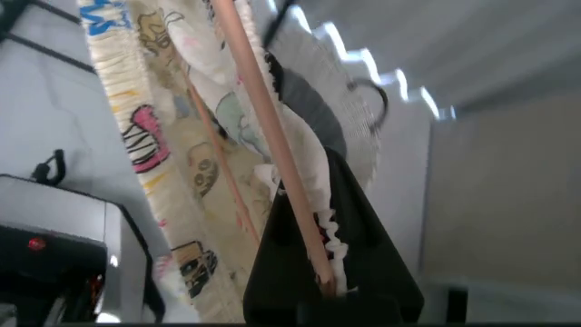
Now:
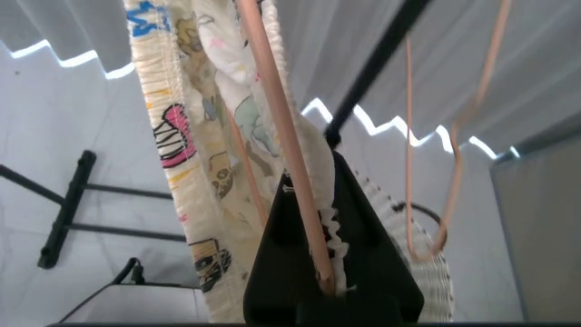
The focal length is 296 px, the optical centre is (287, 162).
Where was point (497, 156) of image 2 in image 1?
[438, 114]
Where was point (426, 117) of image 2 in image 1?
[392, 55]
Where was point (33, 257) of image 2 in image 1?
out of view
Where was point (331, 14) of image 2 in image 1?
out of view
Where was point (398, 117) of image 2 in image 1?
[368, 48]
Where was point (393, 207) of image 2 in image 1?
[349, 85]
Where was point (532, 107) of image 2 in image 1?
[479, 67]
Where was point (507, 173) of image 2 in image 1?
[444, 130]
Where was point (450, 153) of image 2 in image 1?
[404, 99]
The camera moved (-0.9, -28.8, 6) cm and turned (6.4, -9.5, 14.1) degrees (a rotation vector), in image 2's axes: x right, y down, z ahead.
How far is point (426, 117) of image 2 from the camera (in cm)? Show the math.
Match in image 1: (392, 55)
Lens distortion: small
With the camera's turn undone = (392, 55) rotated by (-6.4, 9.5, -14.1) degrees = (418, 56)
Shift in y = 56 - 117 = -61 px
Pixels from centre = 56 - 162 = -106 px
Depth = (focal length × move down - pixels from centre × move ahead) / shift = (296 × (-28.8) - (-106) × 6) / (-61) = (-8524.8 - (-636)) / (-61) = -7888.8 / (-61) = 129.3 cm
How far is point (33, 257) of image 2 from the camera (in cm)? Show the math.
Match in image 1: out of view, so can't triangulate
Depth ≈ 92.5 cm
